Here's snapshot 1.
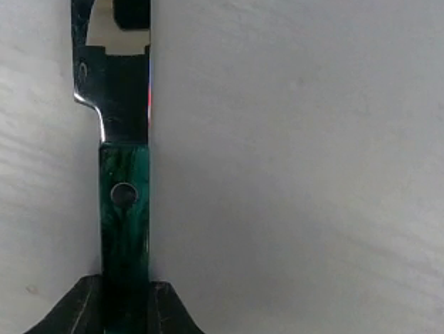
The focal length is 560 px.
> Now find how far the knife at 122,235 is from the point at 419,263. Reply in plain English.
It's about 80mm.
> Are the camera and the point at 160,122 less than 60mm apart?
nope
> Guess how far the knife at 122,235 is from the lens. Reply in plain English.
The camera is 134mm from the knife at 122,235.
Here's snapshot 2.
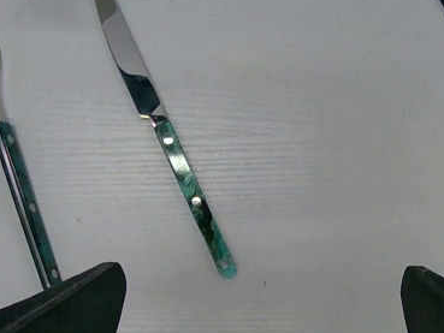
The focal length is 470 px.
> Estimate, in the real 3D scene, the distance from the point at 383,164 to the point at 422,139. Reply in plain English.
About 36mm.
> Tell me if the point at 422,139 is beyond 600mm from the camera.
nope
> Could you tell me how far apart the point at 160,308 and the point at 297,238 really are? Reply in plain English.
I'd say 107mm.
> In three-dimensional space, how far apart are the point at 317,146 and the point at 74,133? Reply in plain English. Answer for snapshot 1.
They're about 59mm apart.
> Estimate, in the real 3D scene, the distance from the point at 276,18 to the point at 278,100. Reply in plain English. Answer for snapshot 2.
Looks like 58mm.
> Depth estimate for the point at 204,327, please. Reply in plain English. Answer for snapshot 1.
Approximately 153mm.
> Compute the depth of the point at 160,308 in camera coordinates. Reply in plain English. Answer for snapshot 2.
The depth is 322mm.
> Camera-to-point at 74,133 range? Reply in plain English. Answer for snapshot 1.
I'd say 131mm.
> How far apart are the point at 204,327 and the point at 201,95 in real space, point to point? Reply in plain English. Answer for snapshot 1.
Best guess: 65mm.
